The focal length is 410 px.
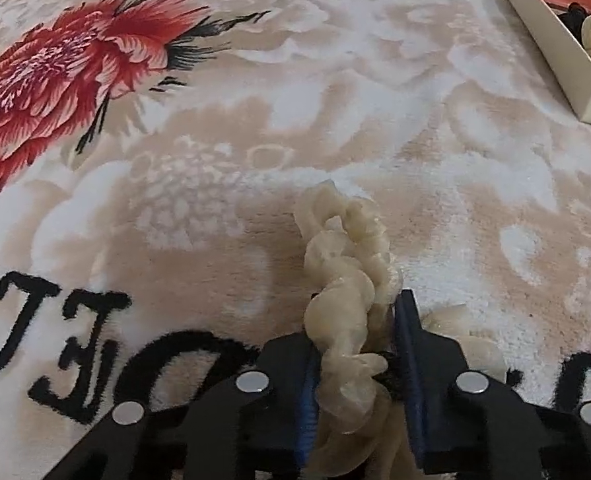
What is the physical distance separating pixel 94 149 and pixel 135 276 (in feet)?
0.28

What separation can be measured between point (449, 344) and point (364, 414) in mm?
26

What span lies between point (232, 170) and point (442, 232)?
9.0cm

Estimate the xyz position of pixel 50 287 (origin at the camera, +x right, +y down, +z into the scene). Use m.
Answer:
(-0.100, 0.021, 0.143)

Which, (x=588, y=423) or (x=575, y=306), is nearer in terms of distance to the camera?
(x=588, y=423)

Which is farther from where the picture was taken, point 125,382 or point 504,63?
point 504,63

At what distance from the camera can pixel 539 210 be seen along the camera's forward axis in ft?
0.49

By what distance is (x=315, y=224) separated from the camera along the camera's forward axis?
134 mm

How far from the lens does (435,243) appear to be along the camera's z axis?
143mm

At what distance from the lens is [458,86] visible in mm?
202

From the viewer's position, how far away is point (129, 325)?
0.429ft

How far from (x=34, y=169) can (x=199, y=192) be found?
10.7 cm

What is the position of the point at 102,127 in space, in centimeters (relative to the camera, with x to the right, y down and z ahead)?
(-10.7, -5.8, 19.9)

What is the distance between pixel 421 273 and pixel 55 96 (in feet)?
0.82

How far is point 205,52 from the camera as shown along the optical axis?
0.24m

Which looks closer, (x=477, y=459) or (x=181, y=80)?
(x=477, y=459)

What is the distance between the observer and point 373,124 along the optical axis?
18.5 cm

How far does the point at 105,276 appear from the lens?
14.3cm

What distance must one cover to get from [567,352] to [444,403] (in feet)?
0.24

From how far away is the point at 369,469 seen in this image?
102mm

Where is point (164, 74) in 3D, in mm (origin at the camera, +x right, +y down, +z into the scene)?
(-82, -96, 223)

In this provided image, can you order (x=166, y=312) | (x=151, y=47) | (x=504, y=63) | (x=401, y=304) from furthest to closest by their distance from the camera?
(x=151, y=47)
(x=504, y=63)
(x=166, y=312)
(x=401, y=304)

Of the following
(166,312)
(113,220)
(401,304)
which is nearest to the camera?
(401,304)
